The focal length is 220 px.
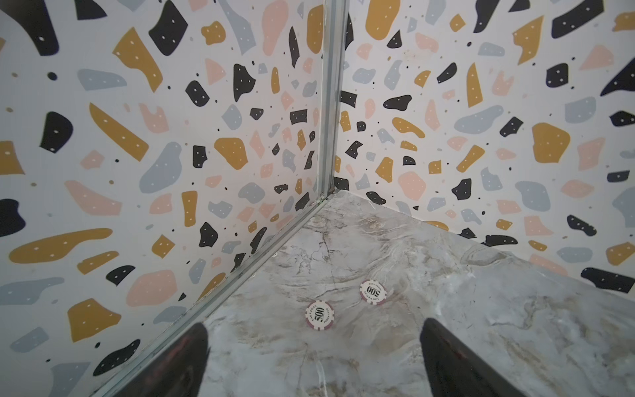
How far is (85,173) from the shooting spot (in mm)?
215

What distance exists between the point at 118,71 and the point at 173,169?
10.3 cm

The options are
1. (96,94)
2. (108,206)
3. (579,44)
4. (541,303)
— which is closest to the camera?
(96,94)

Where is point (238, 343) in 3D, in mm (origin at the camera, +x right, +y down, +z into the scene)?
(-94, 158, 281)

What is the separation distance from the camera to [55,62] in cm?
18.1

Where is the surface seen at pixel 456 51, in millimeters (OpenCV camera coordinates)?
(215, -221, 335)

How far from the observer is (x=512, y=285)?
351 mm

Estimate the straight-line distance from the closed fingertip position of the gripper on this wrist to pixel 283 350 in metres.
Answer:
0.216

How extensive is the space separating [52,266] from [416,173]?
1.731ft

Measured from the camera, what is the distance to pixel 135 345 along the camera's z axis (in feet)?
1.009

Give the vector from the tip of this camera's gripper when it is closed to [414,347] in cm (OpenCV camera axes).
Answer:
(12.8, 11.1, 18.6)

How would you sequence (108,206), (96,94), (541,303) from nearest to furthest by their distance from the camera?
(96,94) < (108,206) < (541,303)

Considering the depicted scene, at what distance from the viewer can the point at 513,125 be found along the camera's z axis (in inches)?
13.20

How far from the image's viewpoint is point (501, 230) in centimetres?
40.8

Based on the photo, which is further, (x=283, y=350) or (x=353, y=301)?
(x=353, y=301)

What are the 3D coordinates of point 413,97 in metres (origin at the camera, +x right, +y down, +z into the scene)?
(0.177, -0.182, 0.392)

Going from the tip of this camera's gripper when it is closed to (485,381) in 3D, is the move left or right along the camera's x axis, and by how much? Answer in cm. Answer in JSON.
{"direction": "right", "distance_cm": 4.9}

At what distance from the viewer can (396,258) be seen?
389mm

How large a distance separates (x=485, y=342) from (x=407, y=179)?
0.927 ft

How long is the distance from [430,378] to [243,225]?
0.369m

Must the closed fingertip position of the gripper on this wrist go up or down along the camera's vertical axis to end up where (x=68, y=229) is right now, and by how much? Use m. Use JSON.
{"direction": "up", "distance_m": 0.033}

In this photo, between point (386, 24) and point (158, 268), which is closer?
point (158, 268)

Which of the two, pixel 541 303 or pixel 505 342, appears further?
pixel 541 303

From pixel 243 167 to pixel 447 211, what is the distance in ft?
1.310

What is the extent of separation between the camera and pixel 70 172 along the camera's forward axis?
20.6 cm

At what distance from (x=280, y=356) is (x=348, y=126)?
41.3cm

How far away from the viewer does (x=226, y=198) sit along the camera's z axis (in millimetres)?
359
